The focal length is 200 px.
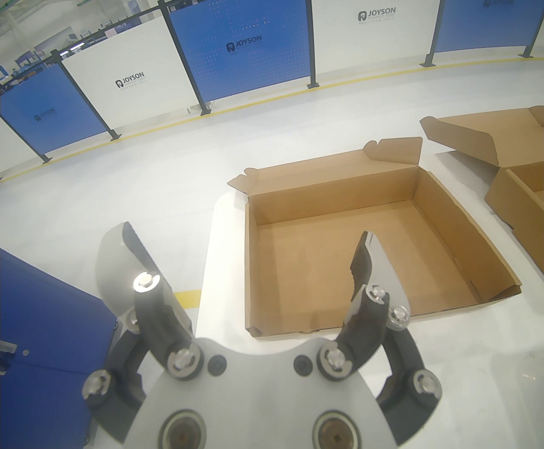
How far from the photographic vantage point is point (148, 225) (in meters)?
1.699

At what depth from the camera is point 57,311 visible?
2.587 feet

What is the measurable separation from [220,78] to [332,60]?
1.512 meters

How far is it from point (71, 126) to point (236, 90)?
2.757 metres

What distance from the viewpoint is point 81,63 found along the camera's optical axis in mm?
2420

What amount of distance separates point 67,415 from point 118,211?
5.288ft

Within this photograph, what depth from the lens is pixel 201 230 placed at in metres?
1.534

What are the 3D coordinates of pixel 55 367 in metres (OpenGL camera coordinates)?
(-0.858, -0.590, -0.749)

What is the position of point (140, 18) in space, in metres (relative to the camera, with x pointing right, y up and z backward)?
(-1.441, 2.389, -2.152)

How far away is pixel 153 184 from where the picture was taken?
209.3 centimetres

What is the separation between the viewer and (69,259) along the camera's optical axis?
163.6 cm

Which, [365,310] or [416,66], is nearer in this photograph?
[365,310]

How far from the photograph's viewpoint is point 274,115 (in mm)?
2497

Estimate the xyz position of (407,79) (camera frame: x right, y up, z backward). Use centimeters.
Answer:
(180.1, 180.8, -239.9)

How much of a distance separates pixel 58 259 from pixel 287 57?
3.314 metres

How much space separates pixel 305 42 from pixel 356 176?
295.2 centimetres

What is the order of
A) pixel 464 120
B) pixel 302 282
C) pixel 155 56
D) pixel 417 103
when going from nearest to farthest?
pixel 302 282, pixel 464 120, pixel 417 103, pixel 155 56

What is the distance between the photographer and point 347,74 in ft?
8.911

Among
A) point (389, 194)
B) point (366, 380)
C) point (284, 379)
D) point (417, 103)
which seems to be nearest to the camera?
point (284, 379)

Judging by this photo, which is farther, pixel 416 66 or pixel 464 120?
pixel 416 66

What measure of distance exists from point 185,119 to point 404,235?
3.505 m

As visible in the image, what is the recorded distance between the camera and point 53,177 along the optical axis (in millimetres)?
2899

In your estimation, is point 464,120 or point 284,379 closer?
point 284,379
